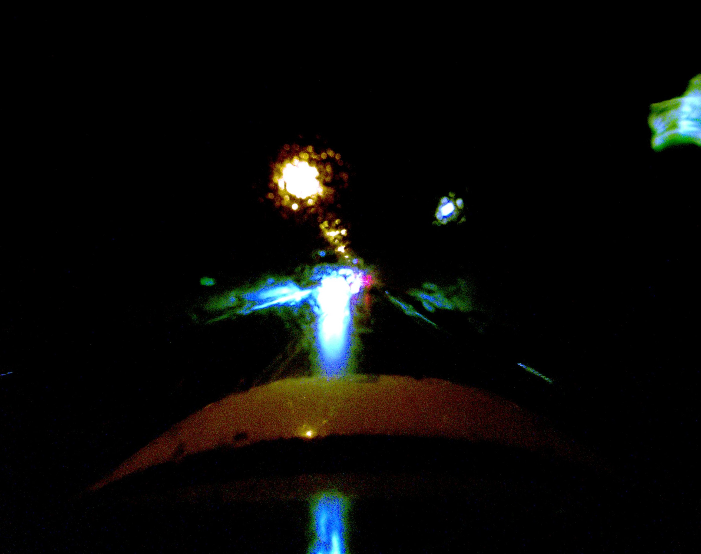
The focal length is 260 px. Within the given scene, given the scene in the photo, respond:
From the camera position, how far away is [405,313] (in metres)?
10.6

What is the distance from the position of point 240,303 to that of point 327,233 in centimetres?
838

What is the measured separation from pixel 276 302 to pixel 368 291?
12.3 meters

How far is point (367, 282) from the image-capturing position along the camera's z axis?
2648cm

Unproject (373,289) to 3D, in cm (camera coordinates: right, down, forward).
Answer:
(179, 142, 2661)

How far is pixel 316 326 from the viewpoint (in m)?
8.26

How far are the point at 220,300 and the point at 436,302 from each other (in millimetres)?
10177

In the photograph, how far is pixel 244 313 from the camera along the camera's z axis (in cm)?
1133

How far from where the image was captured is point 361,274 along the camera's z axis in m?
26.6

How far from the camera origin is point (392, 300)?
16270mm

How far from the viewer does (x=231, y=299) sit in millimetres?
13262

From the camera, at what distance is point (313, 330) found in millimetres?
7516

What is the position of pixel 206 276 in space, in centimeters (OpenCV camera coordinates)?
(-654, 5, 1152)

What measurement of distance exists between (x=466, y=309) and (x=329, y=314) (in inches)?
205

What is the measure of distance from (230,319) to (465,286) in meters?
8.80

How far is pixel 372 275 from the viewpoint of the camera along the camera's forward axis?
87.1 feet

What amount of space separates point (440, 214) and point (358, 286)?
1777 cm

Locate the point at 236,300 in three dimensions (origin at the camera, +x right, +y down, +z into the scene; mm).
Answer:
(-6349, 1297, 13974)
